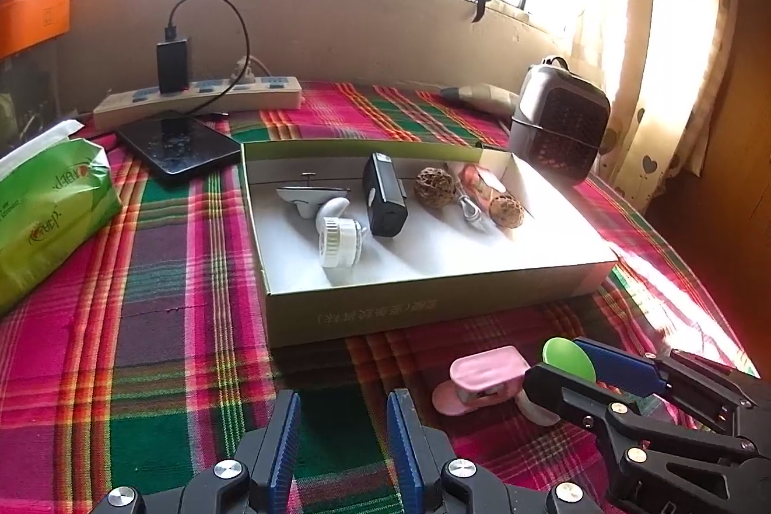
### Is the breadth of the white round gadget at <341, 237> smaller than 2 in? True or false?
true

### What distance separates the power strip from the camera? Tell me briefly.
Estimated at 12.1 in.

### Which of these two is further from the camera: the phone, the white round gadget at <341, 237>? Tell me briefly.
The phone is further.

